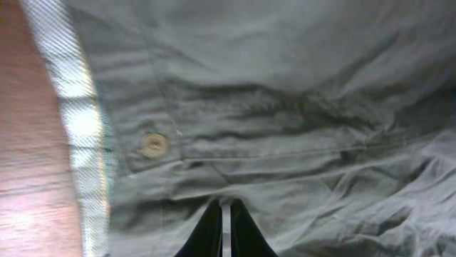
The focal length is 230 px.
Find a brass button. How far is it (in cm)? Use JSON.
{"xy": [154, 150], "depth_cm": 17.1}
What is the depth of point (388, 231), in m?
0.260
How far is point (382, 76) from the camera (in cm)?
19.9
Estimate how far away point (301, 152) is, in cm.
20.2
